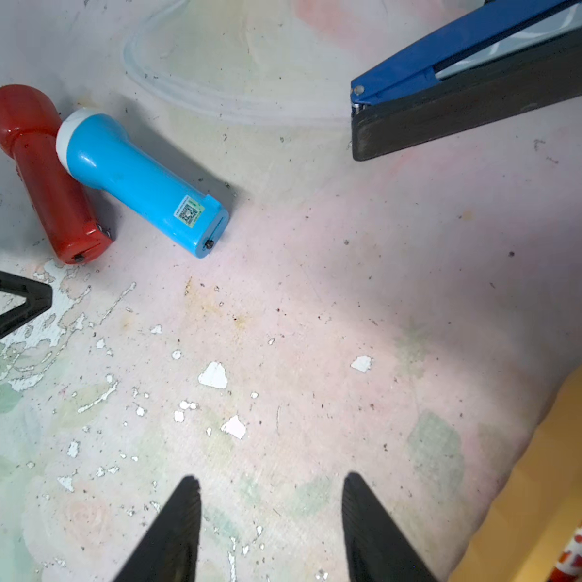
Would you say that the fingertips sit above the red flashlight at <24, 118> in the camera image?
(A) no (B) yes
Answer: A
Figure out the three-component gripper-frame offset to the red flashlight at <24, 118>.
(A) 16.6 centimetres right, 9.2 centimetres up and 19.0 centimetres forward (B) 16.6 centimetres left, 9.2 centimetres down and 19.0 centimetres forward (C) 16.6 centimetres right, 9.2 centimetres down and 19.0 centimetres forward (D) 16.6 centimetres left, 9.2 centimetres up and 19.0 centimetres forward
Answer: D
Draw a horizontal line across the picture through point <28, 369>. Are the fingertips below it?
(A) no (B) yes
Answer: B
